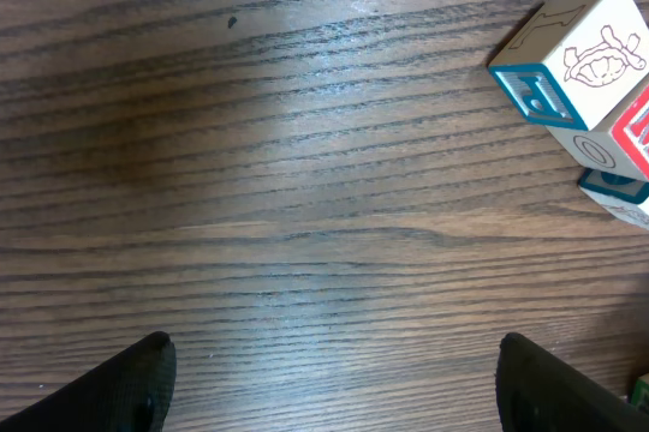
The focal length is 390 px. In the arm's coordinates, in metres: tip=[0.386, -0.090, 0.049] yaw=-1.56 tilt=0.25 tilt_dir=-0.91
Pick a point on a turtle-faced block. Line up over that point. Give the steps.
Turtle-faced block: pixel (581, 54)
Where the gripper would land: (296, 261)
Gap right in the picture ≈ 0.080 m
Gap up in the picture ≈ 0.073 m
Picture right, in the arm's axes = (cos(yaw), sin(yaw)) = (cos(-1.56), sin(-1.56)) = (0.011, -1.000)
Picture up, in the arm's axes = (-sin(yaw), cos(yaw)) = (1.000, 0.011)
Move = gap right · picture right + gap up · picture up = 0.080 · (0.011, -1.000) + 0.073 · (1.000, 0.011) = (0.074, -0.079) m
Target = tip + move = (0.386, -0.090) + (0.074, -0.079) = (0.460, -0.169) m
Distance to move = √(0.074² + (-0.079)²) = 0.108 m
Lined up before the move (within 0.02 m)? 0.108 ≥ 0.02, so no
